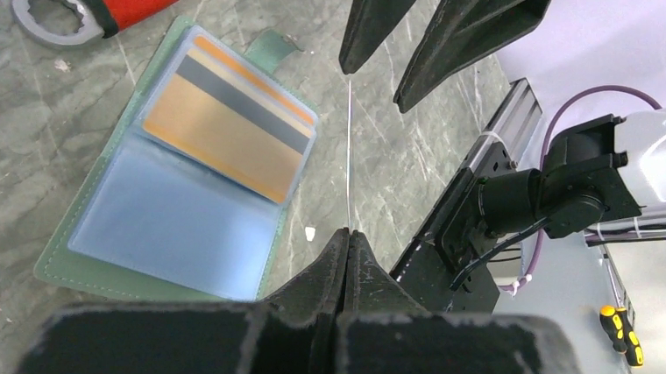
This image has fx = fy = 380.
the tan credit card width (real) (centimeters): 8.6
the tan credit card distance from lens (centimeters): 21.3
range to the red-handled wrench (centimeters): 18.7
